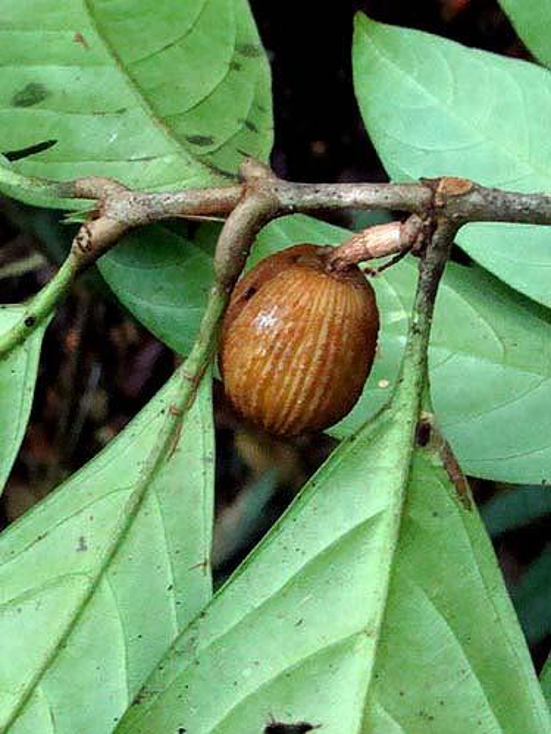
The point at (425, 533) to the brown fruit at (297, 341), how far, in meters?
Approximately 0.030 meters
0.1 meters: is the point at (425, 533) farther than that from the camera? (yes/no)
Yes
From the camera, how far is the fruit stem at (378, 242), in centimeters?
Approximately 24.1 centimeters
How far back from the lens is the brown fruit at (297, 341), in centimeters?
Approximately 24.1 centimeters
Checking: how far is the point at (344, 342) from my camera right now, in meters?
Approximately 0.240 meters
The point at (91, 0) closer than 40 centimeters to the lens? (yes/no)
Yes
